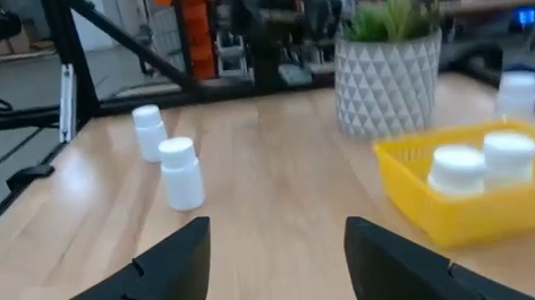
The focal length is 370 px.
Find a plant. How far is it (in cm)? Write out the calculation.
Location: (393, 19)
Edges: (355, 10), (437, 12)
Apparent size = sqrt((437 - 355)**2 + (12 - 10)**2) = 82 px
Actual size ~ 9.9 cm
Distance from the camera = focal length * actual size / apparent size = 370 * 9.9 / 82 = 44.7 cm
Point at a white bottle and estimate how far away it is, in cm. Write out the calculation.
Location: (183, 181)
Edges: (173, 138), (189, 210)
Apparent size = sqrt((189 - 173)**2 + (210 - 138)**2) = 74 px
Actual size ~ 7.8 cm
Distance from the camera = focal length * actual size / apparent size = 370 * 7.8 / 74 = 39.0 cm
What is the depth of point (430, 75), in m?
0.46
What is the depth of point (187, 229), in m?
0.10
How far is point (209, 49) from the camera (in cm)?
244.0
